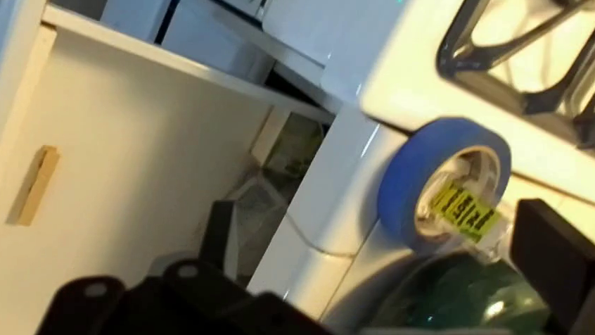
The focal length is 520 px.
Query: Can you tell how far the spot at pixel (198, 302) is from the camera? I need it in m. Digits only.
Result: 0.104
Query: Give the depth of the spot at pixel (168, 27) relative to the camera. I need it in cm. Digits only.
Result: 73.5
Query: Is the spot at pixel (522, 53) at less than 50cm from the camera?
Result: Yes.
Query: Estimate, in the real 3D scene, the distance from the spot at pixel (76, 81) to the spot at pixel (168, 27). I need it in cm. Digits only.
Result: 34.7
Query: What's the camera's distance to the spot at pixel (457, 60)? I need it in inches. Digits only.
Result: 13.9
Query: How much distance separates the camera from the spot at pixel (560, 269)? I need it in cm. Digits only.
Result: 13.7
